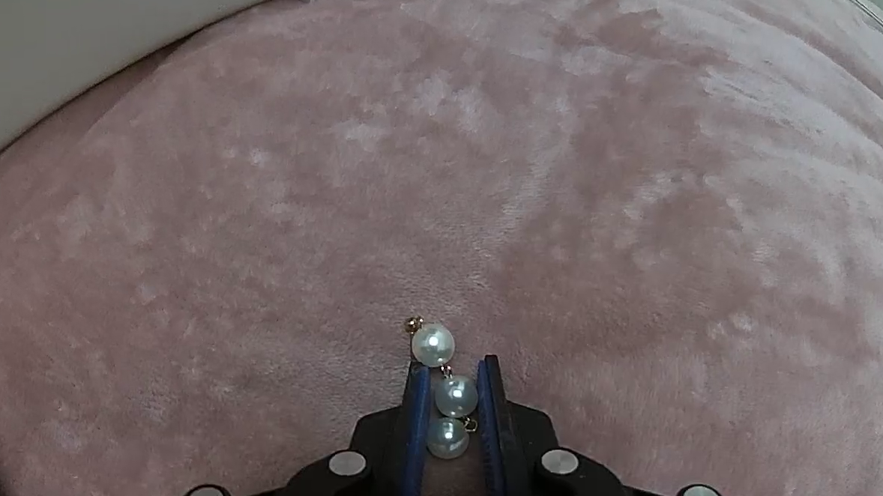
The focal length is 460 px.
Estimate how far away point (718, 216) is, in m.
0.143
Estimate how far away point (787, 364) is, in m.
0.113
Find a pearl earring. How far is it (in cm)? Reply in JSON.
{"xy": [448, 437], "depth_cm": 10.7}
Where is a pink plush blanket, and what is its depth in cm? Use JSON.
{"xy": [731, 234], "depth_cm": 13.9}
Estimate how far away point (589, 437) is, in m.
0.107
